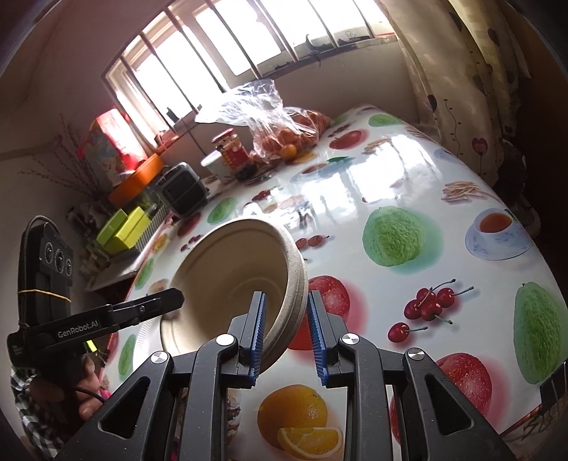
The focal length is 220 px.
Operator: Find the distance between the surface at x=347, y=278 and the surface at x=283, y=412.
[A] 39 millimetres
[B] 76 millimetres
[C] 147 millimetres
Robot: C
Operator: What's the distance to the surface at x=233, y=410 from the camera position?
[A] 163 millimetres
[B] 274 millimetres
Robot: A
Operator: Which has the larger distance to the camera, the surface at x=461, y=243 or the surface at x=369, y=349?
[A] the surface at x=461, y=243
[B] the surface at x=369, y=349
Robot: A
